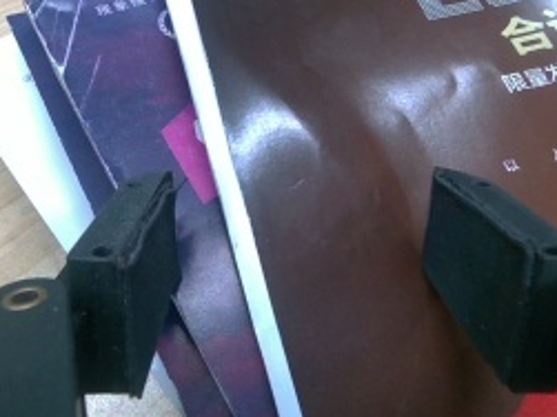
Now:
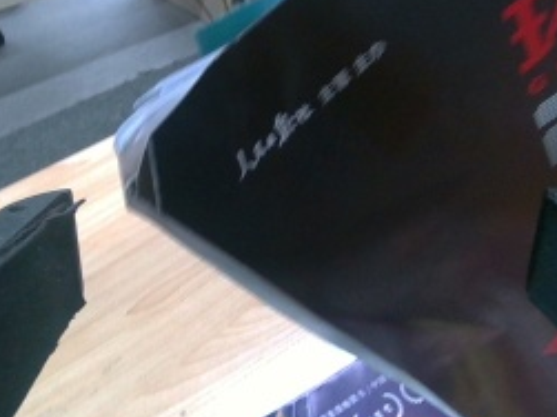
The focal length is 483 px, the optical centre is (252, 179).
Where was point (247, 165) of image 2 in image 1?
moved
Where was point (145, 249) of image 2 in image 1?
out of view
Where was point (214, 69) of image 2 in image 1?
moved
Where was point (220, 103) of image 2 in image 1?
moved
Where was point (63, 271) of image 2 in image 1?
on the gripper
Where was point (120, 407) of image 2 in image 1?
out of view
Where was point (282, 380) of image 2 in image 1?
hidden
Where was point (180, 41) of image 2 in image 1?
out of view
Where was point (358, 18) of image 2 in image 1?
moved
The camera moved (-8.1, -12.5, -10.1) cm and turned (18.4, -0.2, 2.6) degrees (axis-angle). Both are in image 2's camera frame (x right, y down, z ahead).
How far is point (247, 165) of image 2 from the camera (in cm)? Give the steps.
In image 1: it moved, so can't triangulate
Estimated depth ≈ 9.3 cm
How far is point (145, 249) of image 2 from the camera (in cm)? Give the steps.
In image 1: out of view, so can't triangulate
Estimated depth ≈ 37.4 cm
